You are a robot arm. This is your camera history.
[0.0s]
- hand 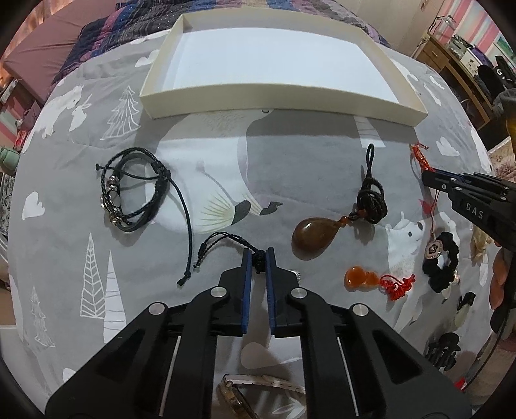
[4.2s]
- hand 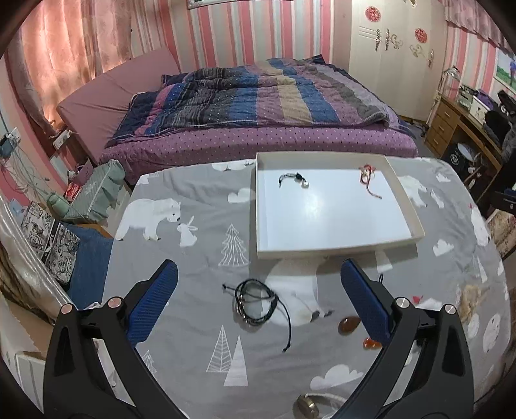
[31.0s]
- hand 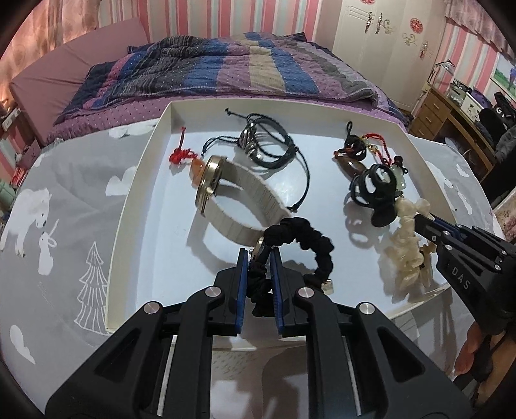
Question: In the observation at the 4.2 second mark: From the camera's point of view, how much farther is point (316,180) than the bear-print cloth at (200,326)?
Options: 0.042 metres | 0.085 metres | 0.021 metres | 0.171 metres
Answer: 0.171 metres

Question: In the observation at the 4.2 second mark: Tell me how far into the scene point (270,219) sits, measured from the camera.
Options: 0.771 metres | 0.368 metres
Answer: 0.368 metres

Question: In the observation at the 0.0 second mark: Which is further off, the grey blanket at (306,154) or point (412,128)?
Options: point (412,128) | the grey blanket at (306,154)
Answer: point (412,128)

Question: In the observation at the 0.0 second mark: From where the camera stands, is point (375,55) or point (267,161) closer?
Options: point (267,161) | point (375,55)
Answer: point (267,161)

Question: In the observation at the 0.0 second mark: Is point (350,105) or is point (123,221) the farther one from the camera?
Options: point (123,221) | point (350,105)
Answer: point (350,105)

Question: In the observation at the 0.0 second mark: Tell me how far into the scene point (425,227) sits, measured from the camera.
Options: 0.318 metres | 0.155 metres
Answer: 0.155 metres

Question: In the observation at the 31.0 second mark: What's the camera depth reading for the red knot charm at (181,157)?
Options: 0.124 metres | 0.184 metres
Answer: 0.184 metres

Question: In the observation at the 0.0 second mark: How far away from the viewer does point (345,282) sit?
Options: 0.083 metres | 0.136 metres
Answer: 0.136 metres

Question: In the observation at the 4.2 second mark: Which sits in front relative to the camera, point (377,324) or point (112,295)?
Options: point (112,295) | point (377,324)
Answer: point (377,324)

